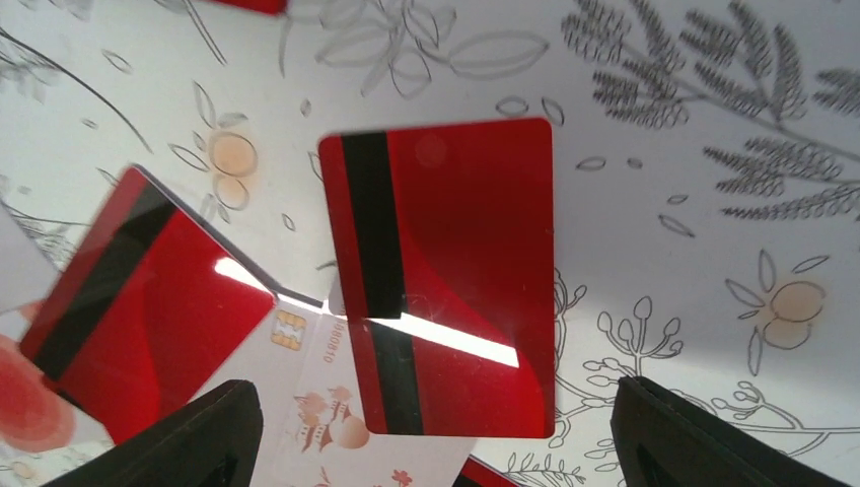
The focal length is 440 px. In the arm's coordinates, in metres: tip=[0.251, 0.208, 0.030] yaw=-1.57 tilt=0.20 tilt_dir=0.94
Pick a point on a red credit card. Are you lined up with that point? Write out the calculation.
Red credit card: at (440, 190)
Where the gripper would land: (455, 347)
Offset right in the picture ≈ -0.003 m
Offset up in the picture ≈ 0.042 m
Picture right, in the arm's axes = (cos(yaw), sin(yaw)) = (cos(-1.57), sin(-1.57)) = (0.001, -1.000)
Picture up, in the arm's axes = (-sin(yaw), cos(yaw)) = (1.000, 0.001)
Move = offset right × picture right + offset up × picture up = -0.003 × (0.001, -1.000) + 0.042 × (1.000, 0.001) = (0.042, 0.003) m
Target = tip + move = (0.251, 0.208) + (0.042, 0.003) = (0.293, 0.211) m
Length of the move = √(0.042² + 0.003²) = 0.042 m
Lined up (within 0.02 m)? 0.042 ≥ 0.02, so no
